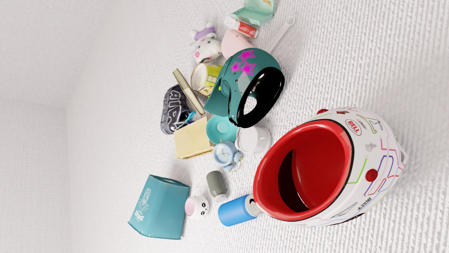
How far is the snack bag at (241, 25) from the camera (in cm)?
118.0
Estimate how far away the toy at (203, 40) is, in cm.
137.0
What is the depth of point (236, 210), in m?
1.019
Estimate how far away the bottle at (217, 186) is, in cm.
118.4
